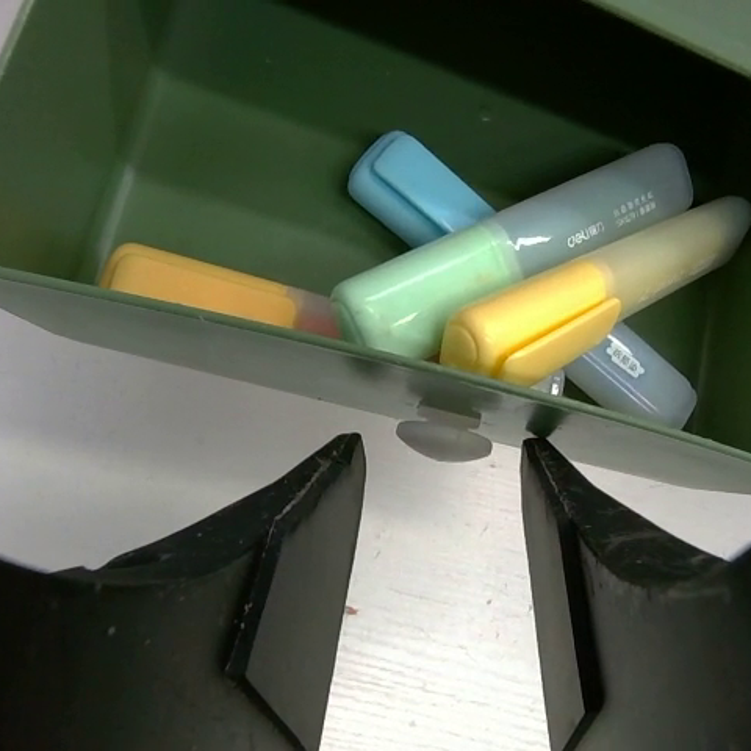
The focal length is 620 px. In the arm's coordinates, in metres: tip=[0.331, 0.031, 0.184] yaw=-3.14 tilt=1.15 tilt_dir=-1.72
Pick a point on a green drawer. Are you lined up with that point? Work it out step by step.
Green drawer: at (197, 129)
Where the gripper would land if lowered vertically: (423, 457)
Offset right in the image ≈ -0.065 m
Offset up in the image ≈ 0.087 m
Image right, in the arm's axes = (cos(yaw), sin(yaw)) = (cos(-3.14), sin(-3.14)) = (-1.000, -0.002)
Image up, in the arm's axes = (-sin(yaw), cos(yaw)) = (0.002, -1.000)
Move = offset right * image right + offset up * image up = -0.065 * (-1.000, -0.002) + 0.087 * (0.002, -1.000) = (0.065, -0.087) m
New position = tip + move = (0.331, 0.031) + (0.065, -0.087) = (0.396, -0.056) m
Length of the move = sqrt(0.065^2 + (-0.087)^2) = 0.109 m
Lined up (within 0.02 m)? 0.109 >= 0.02, so no
